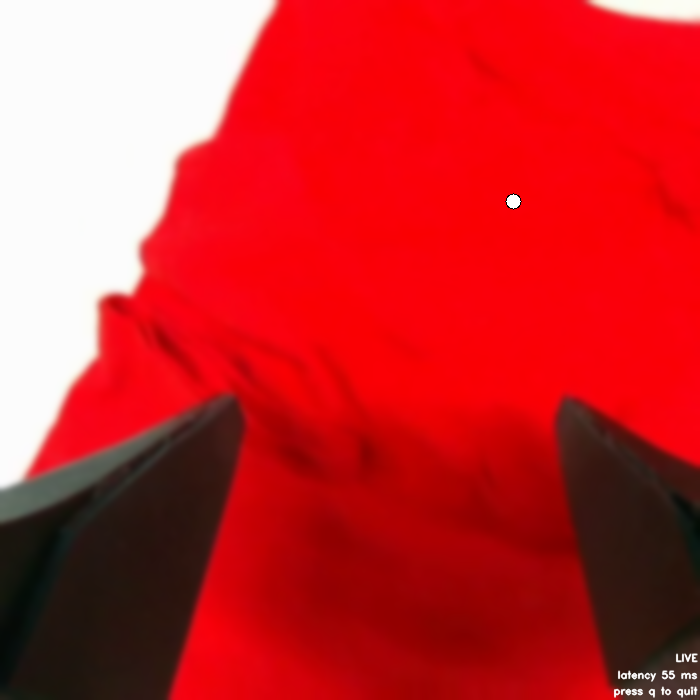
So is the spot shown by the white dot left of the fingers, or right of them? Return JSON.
{"value": "right"}
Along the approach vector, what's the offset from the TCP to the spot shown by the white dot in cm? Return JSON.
{"value_cm": 10.7}
